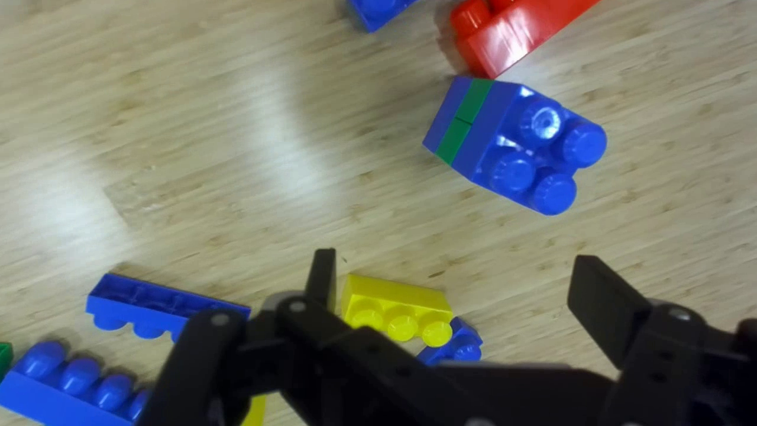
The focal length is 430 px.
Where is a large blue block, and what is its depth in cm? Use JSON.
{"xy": [529, 142], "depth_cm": 24.9}
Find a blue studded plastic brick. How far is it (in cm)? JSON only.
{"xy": [138, 302], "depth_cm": 35.6}
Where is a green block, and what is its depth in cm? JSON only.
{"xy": [458, 129], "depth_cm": 31.0}
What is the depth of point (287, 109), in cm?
34.7
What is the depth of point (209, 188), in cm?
36.0
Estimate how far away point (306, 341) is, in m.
0.10
